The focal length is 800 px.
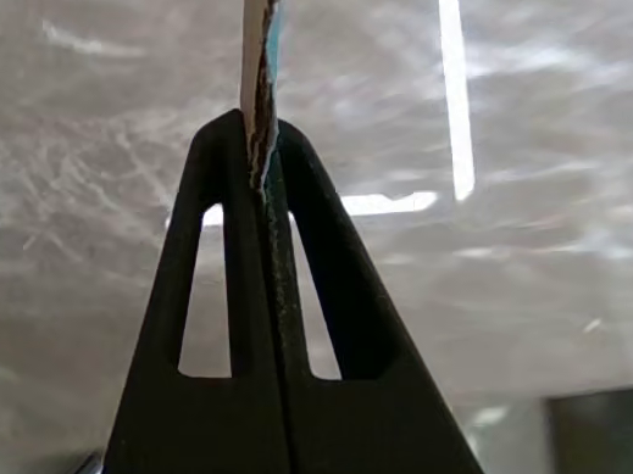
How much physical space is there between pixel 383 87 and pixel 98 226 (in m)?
0.089

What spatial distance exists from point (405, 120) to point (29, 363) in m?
0.122

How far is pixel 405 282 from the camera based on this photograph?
9.09 inches

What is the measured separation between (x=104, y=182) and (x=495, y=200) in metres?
0.112

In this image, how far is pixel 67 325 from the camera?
198 mm

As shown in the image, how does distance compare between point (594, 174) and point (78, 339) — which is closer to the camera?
point (78, 339)

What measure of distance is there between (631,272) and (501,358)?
0.049 m

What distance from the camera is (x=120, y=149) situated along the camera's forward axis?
0.203m

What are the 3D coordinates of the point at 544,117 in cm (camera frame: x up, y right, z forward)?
(3.6, 6.5, 24.7)

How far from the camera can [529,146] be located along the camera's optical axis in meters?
0.245

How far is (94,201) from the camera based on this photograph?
0.657ft

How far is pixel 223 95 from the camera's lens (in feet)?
0.700

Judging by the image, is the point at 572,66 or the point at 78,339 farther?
the point at 572,66

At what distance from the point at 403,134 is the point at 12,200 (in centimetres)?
10.9

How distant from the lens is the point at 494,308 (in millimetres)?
240

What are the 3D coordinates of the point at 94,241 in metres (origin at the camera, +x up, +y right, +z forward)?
(-0.001, -0.057, 0.200)

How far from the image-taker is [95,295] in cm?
20.0

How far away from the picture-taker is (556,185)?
0.248 meters

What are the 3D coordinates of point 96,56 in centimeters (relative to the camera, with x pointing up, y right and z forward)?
(4.7, -5.8, 20.1)
